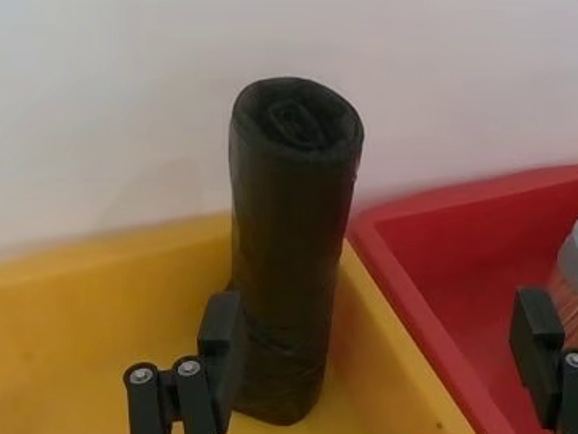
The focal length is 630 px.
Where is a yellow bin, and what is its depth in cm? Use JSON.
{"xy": [27, 342], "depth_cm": 28.2}
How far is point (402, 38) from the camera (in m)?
0.280
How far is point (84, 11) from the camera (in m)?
0.218
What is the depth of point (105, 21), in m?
0.224
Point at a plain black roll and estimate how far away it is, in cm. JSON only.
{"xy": [294, 131], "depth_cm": 20.4}
